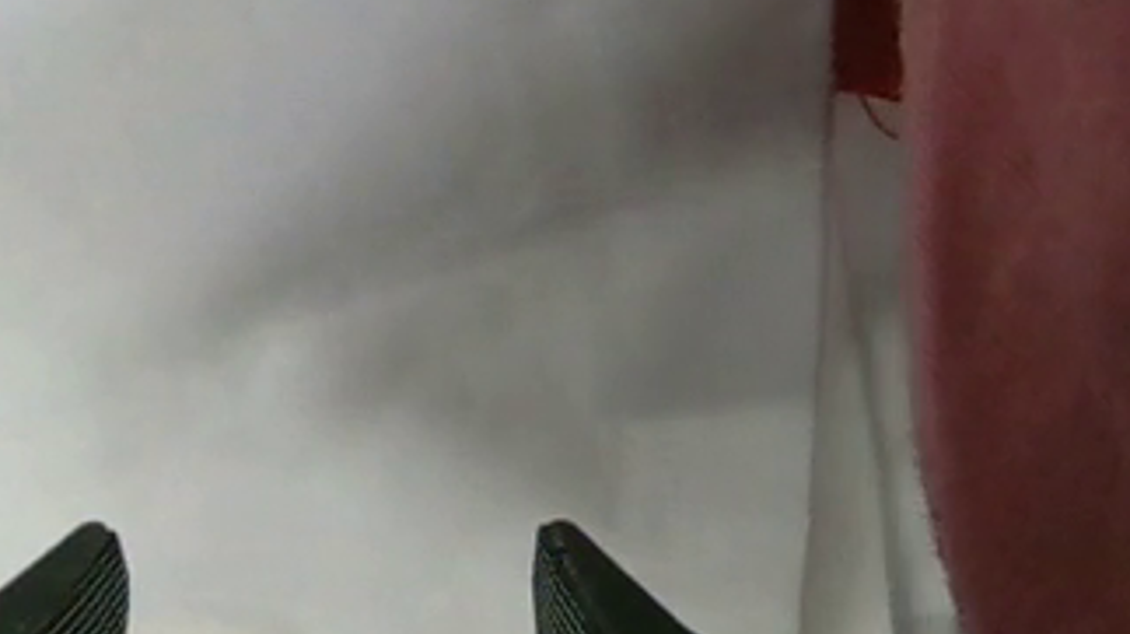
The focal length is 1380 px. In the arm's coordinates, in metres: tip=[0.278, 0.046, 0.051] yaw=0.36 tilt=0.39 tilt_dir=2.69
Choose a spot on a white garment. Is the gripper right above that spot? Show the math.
White garment: pixel (285, 180)
Where the gripper would land: (410, 359)
Gap right in the image: about -0.016 m
Gap up in the image: about 0.024 m
Image right, in the arm's axes = (cos(yaw), sin(yaw)) = (cos(0.36), sin(0.36)) = (0.936, 0.352)
Image up, in the arm's axes = (-sin(yaw), cos(yaw)) = (-0.352, 0.936)
Move = gap right * image right + gap up * image up = -0.016 * (0.936, 0.352) + 0.024 * (-0.352, 0.936) = (-0.023, 0.017) m
Target = tip + move = (0.278, 0.046) + (-0.023, 0.017) = (0.255, 0.063) m
Distance to move = sqrt((-0.023)^2 + 0.017^2) = 0.029 m
Lined up (within 0.02 m)? 0.029 >= 0.02, so no
